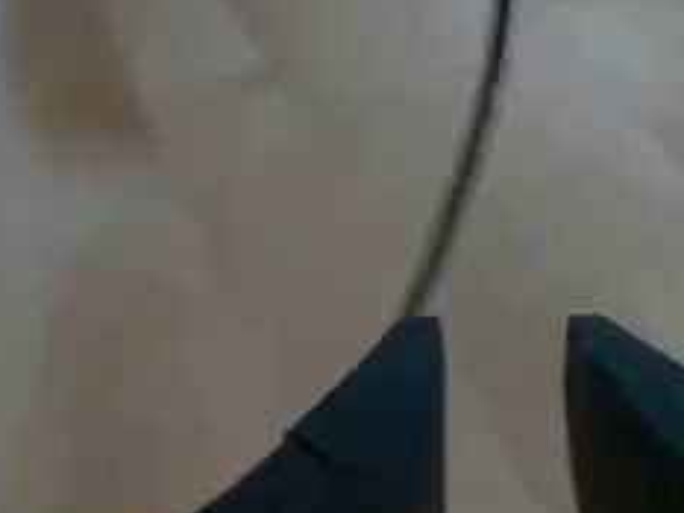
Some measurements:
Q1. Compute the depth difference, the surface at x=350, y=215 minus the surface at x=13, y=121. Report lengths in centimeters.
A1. Around -5.8 centimeters.

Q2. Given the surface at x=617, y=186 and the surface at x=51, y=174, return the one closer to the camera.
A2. The surface at x=617, y=186.

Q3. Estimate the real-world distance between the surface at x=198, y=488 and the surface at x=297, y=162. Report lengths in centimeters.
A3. Around 10.9 centimeters.

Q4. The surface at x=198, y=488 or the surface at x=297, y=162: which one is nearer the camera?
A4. The surface at x=198, y=488.

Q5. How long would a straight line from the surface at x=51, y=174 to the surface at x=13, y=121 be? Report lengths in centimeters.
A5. Around 3.7 centimeters.

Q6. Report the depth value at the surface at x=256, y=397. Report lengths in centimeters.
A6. Around 22.5 centimeters.

